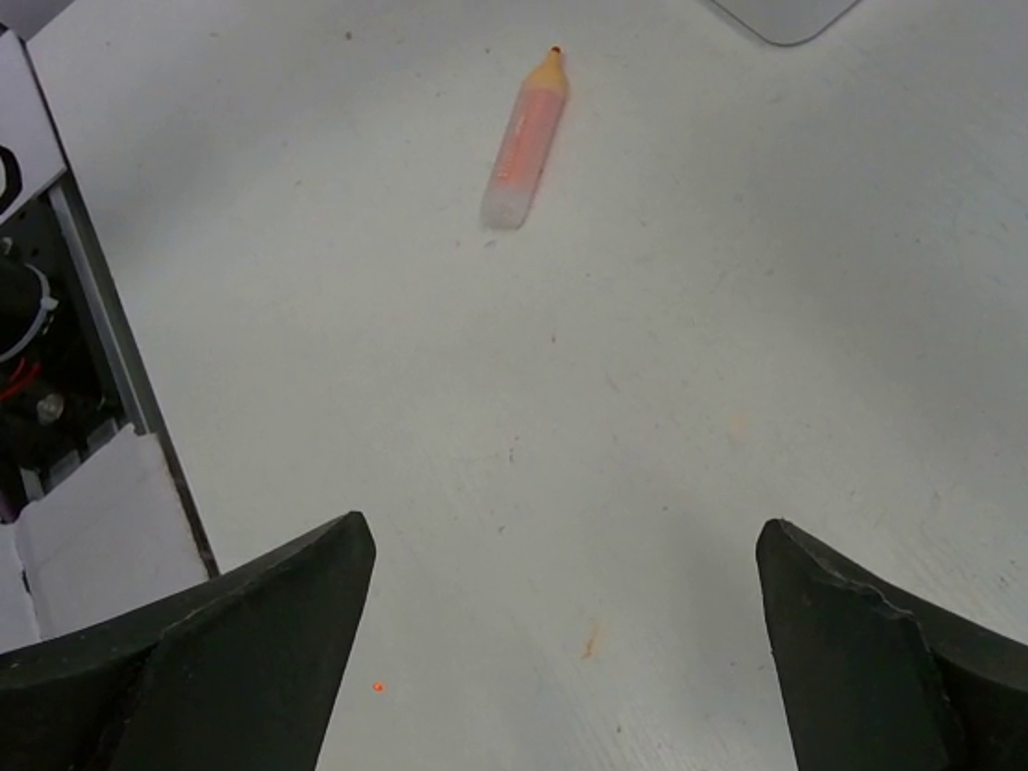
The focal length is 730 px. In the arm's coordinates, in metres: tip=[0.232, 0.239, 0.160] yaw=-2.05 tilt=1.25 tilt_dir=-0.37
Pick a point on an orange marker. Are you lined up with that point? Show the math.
Orange marker: at (525, 149)
Spot straight below the gripper: (691, 622)
Gap right in the picture ~ -0.071 m
Gap up in the picture ~ 0.228 m
Picture right, in the arm's axes = (cos(yaw), sin(yaw)) = (cos(-2.05), sin(-2.05)) = (-0.461, -0.887)
Picture up, in the arm's axes = (-sin(yaw), cos(yaw)) = (0.887, -0.461)
Move = gap right * picture right + gap up * picture up = -0.071 * (-0.461, -0.887) + 0.228 * (0.887, -0.461) = (0.235, -0.042) m
New position = tip + move = (0.232, 0.239) + (0.235, -0.042) = (0.467, 0.197) m
Length of the move = sqrt(0.235**2 + (-0.042)**2) = 0.239 m
Lined up (within 0.02 m)? 0.239 >= 0.02, so no
